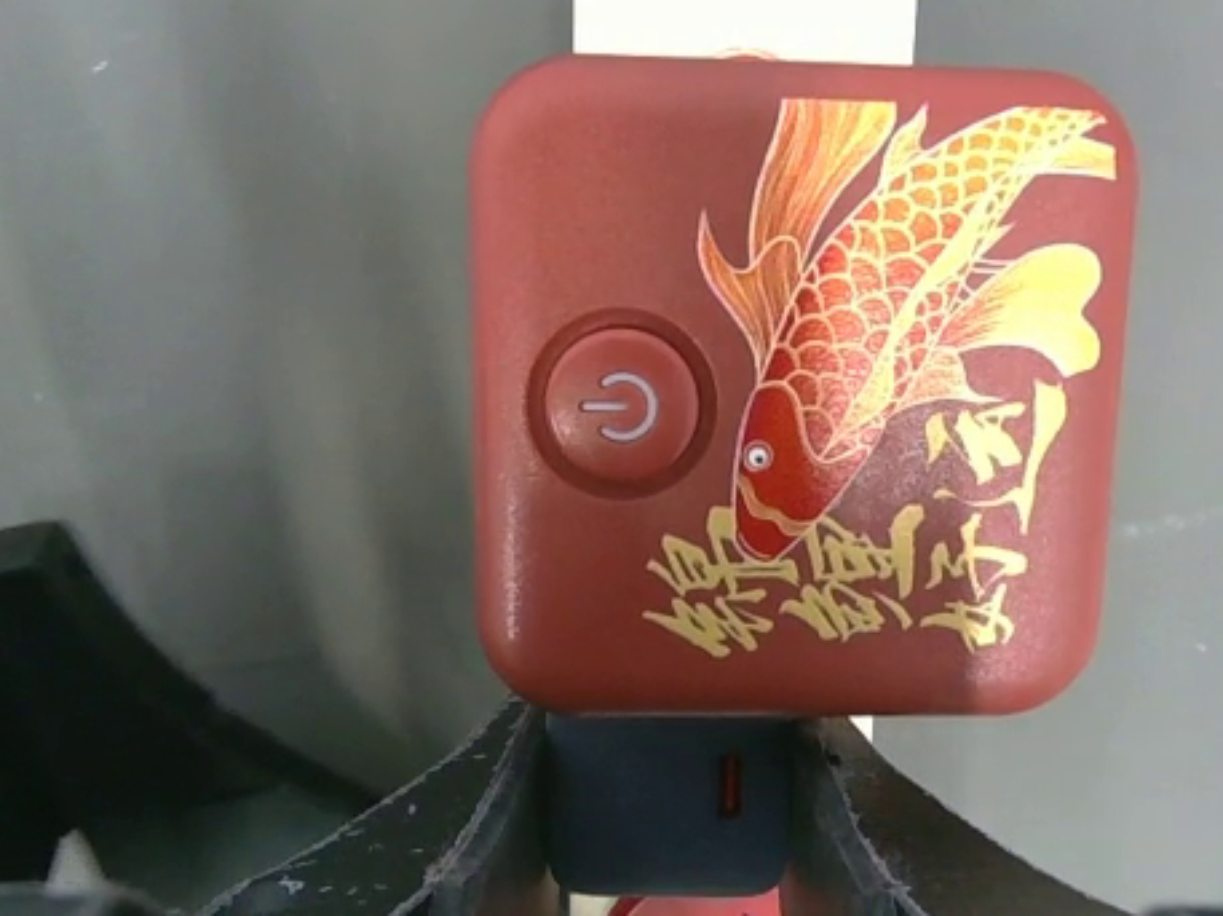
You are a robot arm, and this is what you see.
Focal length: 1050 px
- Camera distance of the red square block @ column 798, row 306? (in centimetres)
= 9.1
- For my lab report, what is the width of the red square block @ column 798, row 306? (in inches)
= 2.2
